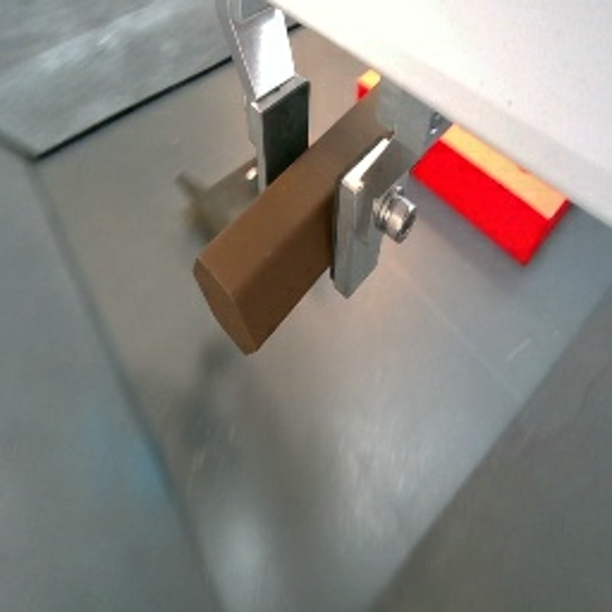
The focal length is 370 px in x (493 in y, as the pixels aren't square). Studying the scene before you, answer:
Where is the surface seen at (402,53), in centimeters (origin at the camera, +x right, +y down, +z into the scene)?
(2.0, -3.6, 7.1)

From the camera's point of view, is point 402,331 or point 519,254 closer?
point 402,331

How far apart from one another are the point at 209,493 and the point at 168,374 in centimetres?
8.7

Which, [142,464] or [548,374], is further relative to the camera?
[548,374]

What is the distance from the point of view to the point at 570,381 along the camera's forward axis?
0.283 m

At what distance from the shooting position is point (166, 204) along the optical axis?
0.409m

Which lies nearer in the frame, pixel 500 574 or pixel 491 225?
pixel 500 574

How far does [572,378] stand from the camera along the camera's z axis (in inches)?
11.15

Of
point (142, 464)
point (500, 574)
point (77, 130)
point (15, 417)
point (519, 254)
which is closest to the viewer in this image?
point (500, 574)

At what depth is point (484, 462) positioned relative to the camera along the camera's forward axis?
0.271 m

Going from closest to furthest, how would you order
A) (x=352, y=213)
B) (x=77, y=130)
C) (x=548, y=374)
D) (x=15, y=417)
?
(x=352, y=213) < (x=15, y=417) < (x=548, y=374) < (x=77, y=130)

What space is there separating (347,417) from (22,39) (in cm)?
49.1

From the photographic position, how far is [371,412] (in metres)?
0.299

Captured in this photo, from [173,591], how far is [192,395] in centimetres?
11.4

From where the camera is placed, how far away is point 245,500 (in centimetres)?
27.1

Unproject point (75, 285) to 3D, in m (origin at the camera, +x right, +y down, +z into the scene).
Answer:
(-0.210, -0.014, 0.347)

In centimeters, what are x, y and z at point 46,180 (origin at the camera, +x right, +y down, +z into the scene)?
(-29.5, -11.0, 43.1)

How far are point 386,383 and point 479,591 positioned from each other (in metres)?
0.130

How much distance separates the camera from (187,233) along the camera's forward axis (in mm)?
389

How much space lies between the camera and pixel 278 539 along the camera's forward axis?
25.9 cm

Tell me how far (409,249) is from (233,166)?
214 mm

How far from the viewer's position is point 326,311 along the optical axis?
13.47 inches

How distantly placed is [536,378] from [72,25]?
0.583 meters
